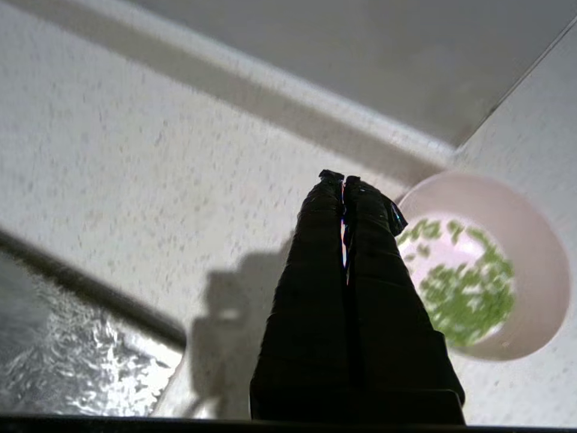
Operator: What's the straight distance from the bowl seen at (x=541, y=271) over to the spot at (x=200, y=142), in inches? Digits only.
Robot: 10.5
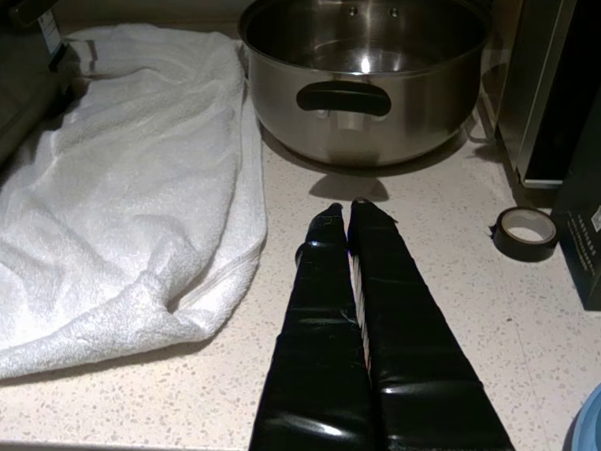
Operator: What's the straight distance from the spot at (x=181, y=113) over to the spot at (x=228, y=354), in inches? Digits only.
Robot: 13.3
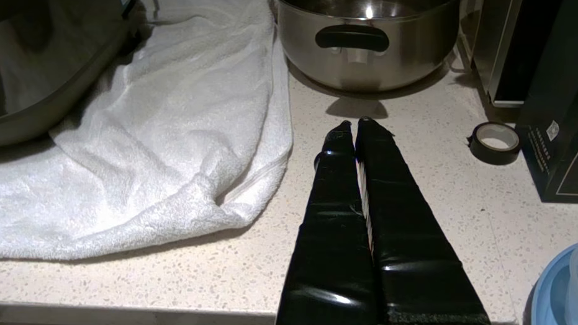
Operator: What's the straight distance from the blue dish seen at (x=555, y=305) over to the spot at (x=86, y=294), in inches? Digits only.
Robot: 15.2
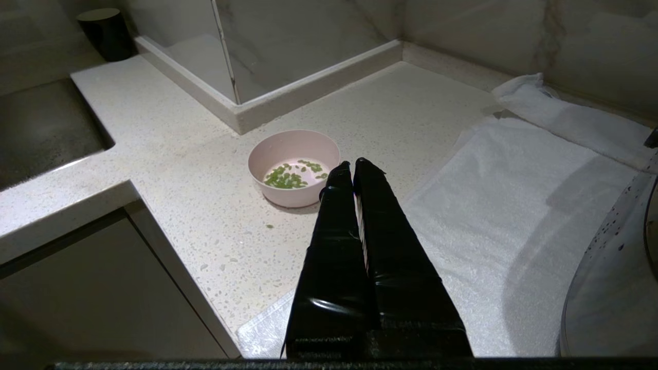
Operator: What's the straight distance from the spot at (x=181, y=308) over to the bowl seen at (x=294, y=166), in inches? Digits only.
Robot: 18.4
